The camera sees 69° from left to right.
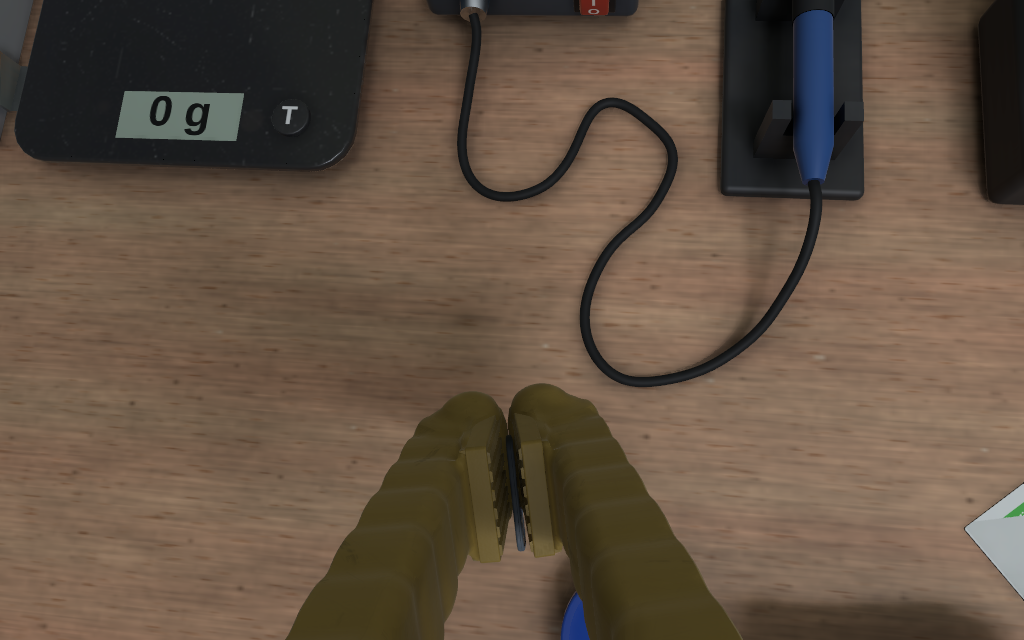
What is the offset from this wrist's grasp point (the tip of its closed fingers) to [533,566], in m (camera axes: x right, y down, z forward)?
(0.009, 0.059, 0.077)

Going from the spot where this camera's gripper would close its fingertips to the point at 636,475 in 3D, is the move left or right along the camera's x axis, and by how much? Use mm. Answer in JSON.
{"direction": "right", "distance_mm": 28}

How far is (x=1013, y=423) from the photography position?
0.299m

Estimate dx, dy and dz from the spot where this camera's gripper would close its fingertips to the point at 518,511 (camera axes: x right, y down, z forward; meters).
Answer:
(0.002, 0.013, -0.014)

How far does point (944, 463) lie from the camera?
298mm

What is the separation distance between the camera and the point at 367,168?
353 millimetres

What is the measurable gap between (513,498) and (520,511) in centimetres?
1.4

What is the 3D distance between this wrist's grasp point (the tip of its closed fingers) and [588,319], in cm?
10.7

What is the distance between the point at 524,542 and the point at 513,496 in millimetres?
24

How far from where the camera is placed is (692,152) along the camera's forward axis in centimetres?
33.7

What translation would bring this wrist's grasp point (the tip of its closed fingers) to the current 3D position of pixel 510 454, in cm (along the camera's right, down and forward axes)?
(0.0, -0.3, -1.1)

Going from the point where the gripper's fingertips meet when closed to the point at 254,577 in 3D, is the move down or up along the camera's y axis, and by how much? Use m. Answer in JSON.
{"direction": "down", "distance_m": 0.068}

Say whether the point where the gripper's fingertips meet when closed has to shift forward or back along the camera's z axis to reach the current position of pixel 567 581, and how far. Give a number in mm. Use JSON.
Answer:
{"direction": "forward", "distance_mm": 74}

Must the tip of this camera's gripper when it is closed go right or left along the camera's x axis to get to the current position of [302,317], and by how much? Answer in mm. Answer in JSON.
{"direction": "left", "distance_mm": 96}

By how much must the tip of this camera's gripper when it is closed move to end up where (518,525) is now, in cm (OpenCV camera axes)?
(0.2, 1.7, -1.5)

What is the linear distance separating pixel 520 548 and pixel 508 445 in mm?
30

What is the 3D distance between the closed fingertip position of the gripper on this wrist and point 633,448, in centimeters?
9.8

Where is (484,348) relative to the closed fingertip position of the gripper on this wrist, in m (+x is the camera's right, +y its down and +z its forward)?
(-0.012, -0.030, 0.098)

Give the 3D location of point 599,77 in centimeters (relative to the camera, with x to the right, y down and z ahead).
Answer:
(4.1, -11.4, 35.0)

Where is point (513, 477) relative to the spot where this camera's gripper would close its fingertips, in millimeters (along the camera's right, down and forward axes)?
(1, 4, -12)
